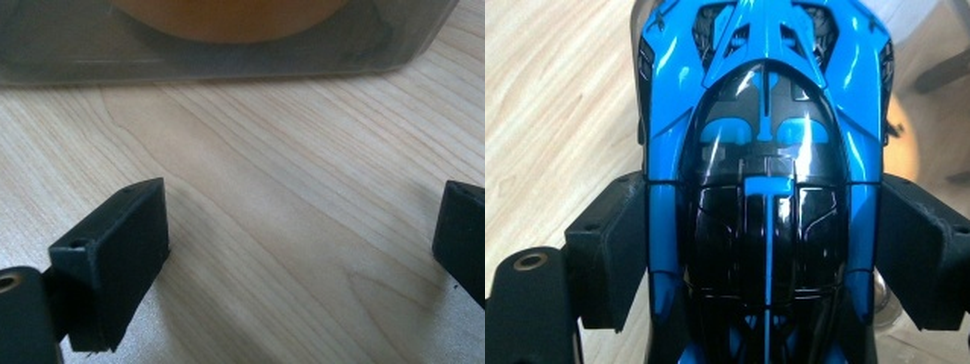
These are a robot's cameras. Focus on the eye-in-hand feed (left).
1. What is the distance between the camera and the spot at pixel [399, 252]? A rough figure will do.
97mm.
2. Tell me the distance from the viewpoint to the container wall at [197, 62]. A rough figure will do.
121mm.
3. Along the viewing direction, how far away is the spot at pixel [112, 138]? A rough figure will do.
124mm.
4. Guess how far the spot at pixel [220, 290] is from the lens. A rough figure will do.
96mm.
5. From this vantage point, how far off is the spot at pixel [428, 76]? A rough figure will do.
129mm.
6. i need the depth for the spot at pixel [101, 227]
A rough figure will do.
65mm.
